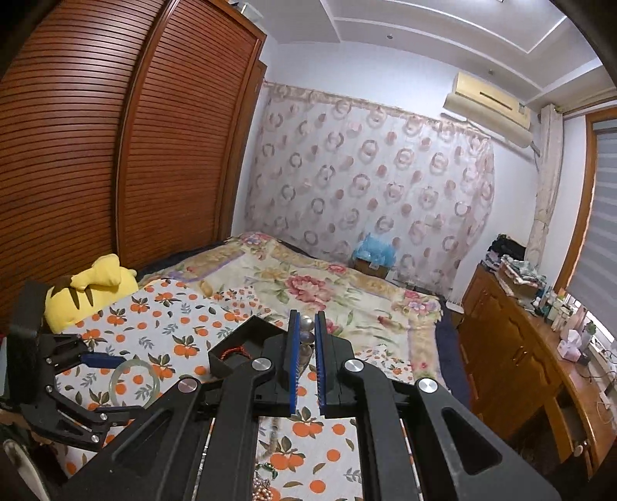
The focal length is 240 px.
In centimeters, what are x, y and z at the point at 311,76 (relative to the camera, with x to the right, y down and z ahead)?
(3.6, -179.2, 180.7)

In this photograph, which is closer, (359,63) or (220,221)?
(220,221)

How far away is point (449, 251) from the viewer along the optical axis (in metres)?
1.857

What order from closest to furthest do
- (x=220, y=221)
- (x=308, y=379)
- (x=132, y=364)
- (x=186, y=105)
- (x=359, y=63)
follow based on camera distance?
(x=132, y=364) → (x=308, y=379) → (x=186, y=105) → (x=220, y=221) → (x=359, y=63)

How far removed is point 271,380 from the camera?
0.074 meters

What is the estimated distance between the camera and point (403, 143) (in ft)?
5.810

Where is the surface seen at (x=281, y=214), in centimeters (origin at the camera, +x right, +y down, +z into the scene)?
(-25.8, -45.3, 232.7)

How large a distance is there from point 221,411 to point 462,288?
2.417 metres

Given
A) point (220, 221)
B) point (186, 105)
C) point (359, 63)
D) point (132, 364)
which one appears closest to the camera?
point (132, 364)

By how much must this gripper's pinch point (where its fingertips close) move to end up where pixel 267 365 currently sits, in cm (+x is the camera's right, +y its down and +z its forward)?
(-1.5, 0.1, -5.2)

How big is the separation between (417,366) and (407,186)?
1563 millimetres

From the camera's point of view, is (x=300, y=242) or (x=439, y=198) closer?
(x=439, y=198)

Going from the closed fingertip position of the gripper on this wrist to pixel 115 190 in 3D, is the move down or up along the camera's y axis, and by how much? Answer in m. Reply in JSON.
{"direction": "up", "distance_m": 0.317}

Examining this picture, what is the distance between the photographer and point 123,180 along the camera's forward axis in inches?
27.26

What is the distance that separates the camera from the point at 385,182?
6.349 ft

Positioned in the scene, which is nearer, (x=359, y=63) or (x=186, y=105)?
(x=186, y=105)

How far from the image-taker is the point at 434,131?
163.1cm

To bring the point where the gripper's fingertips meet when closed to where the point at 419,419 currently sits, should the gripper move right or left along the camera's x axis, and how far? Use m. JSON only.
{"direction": "right", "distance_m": 0.033}

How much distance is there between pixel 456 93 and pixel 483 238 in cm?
131.5

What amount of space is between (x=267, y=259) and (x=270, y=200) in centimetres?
106.2

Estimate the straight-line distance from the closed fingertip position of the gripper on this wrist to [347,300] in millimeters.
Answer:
1136

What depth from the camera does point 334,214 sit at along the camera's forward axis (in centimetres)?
216.1

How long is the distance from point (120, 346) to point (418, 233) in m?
2.153

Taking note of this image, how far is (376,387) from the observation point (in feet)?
0.213

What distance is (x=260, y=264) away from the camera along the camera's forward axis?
1368mm

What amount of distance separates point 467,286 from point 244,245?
2.015 m

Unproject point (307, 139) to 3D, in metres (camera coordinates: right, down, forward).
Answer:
(0.005, -1.120, 2.015)
